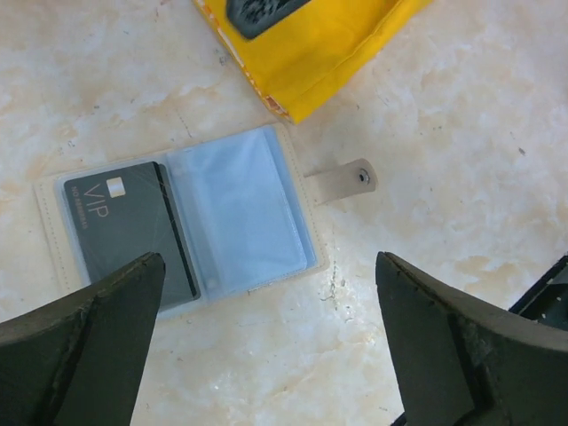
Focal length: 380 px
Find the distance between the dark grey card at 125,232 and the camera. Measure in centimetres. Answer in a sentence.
Relative to the camera, the dark grey card at 125,232 sits at a depth of 21.8 cm.
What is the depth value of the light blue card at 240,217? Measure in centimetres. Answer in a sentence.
The light blue card at 240,217 is at a depth of 23.9 cm.
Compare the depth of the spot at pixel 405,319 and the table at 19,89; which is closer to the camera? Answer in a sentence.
Of the spot at pixel 405,319 and the table at 19,89, the shallower in depth is the spot at pixel 405,319.
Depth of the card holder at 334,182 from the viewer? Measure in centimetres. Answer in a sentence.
The distance between the lens and the card holder at 334,182 is 26.6 cm.
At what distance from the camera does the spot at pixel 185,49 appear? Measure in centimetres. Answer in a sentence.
The spot at pixel 185,49 is at a depth of 25.5 cm.
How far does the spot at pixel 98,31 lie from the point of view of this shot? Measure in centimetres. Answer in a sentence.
In this image, the depth of the spot at pixel 98,31 is roughly 24.2 cm.
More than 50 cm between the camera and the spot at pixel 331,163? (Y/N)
N
